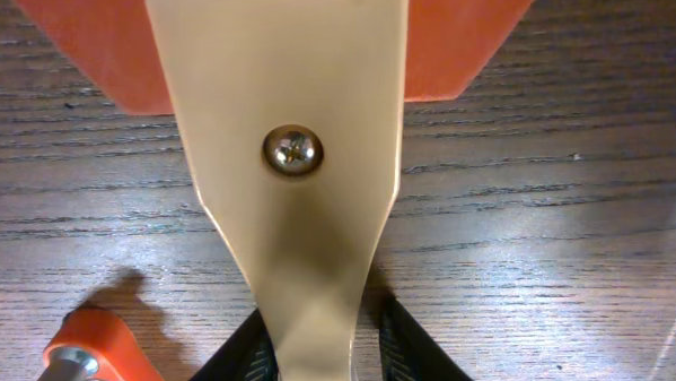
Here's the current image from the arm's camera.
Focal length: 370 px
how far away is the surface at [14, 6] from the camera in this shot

2.4 inches or so.

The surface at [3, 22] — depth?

Roughly 2.5 inches.

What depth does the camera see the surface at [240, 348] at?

Close to 2.7 inches.

